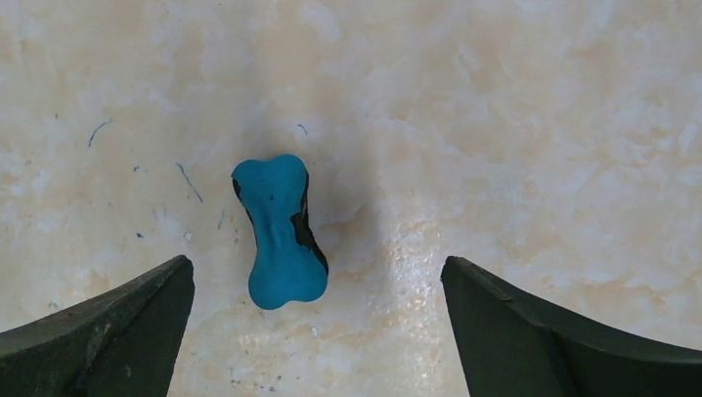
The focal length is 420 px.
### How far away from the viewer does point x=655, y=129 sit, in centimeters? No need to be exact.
24 cm.

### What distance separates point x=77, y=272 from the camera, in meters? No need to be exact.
0.22 m.

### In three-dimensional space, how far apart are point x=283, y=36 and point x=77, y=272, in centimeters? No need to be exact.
17 cm.

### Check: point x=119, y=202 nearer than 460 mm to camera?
Yes.

